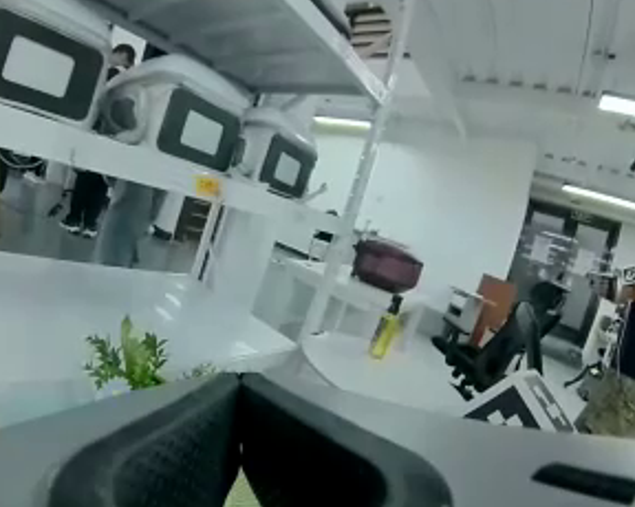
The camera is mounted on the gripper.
What's farther from the viewpoint: the spot at pixel (87, 179) or the spot at pixel (248, 7)?
The spot at pixel (87, 179) is more distant.

Could you estimate how far the spot at pixel (393, 197) is from the camera?
The depth is 16.7 ft.

From where this photo was taken, how far away is the spot at pixel (494, 159)?
Its depth is about 14.6 ft.

I need the depth offset of the spot at pixel (468, 272) relative to the spot at pixel (320, 71), please.
About 11.9 ft further away.

From where this photo was taken, how far away is the spot at pixel (91, 27)?
Its depth is about 1.4 ft.

